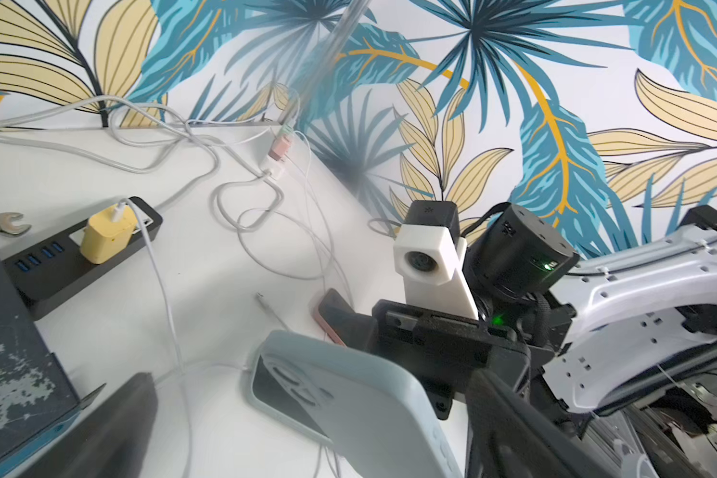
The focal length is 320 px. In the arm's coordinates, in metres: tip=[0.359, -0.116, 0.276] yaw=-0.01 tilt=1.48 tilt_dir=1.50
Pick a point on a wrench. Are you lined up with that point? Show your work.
Wrench: pixel (6, 222)
Going straight down, the gripper lands: below the image
Gap right in the image ≈ -0.195 m
Gap up in the image ≈ 0.204 m
Image right, in the arm's axes = (cos(yaw), sin(yaw)) = (cos(-0.01), sin(-0.01)) = (1.000, -0.010)
Image up, in the arm's axes = (-sin(yaw), cos(yaw)) = (0.010, 1.000)
Move = gap right × image right + gap up × image up = -0.195 × (1.000, -0.010) + 0.204 × (0.010, 1.000) = (-0.193, 0.206) m
Goal = tip + move = (0.359, -0.116) + (-0.193, 0.206) = (0.166, 0.090) m
Length of the move = √((-0.193)² + 0.206²) = 0.282 m
Lined up (within 0.02 m)? 0.282 ≥ 0.02, so no
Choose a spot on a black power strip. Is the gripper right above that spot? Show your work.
Black power strip: pixel (59, 263)
Going straight down, the gripper lands: below the image
Gap right in the image ≈ -0.129 m
Gap up in the image ≈ 0.170 m
Image right, in the arm's axes = (cos(yaw), sin(yaw)) = (cos(-0.01), sin(-0.01)) = (1.000, -0.010)
Image up, in the arm's axes = (-sin(yaw), cos(yaw)) = (0.010, 1.000)
Move = gap right × image right + gap up × image up = -0.129 × (1.000, -0.010) + 0.170 × (0.010, 1.000) = (-0.127, 0.171) m
Goal = tip + move = (0.359, -0.116) + (-0.127, 0.171) = (0.232, 0.055) m
Length of the move = √((-0.127)² + 0.171²) = 0.213 m
Lined up (within 0.02 m)? 0.213 ≥ 0.02, so no
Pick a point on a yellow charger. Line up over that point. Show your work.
Yellow charger: pixel (108, 237)
Going straight down, the gripper lands: below the image
Gap right in the image ≈ -0.103 m
Gap up in the image ≈ 0.182 m
Image right, in the arm's axes = (cos(yaw), sin(yaw)) = (cos(-0.01), sin(-0.01)) = (1.000, -0.010)
Image up, in the arm's axes = (-sin(yaw), cos(yaw)) = (0.010, 1.000)
Move = gap right × image right + gap up × image up = -0.103 × (1.000, -0.010) + 0.182 × (0.010, 1.000) = (-0.101, 0.183) m
Goal = tip + move = (0.359, -0.116) + (-0.101, 0.183) = (0.258, 0.067) m
Length of the move = √((-0.101)² + 0.183²) = 0.209 m
Lined up before moving (within 0.02 m)? 0.209 ≥ 0.02, so no
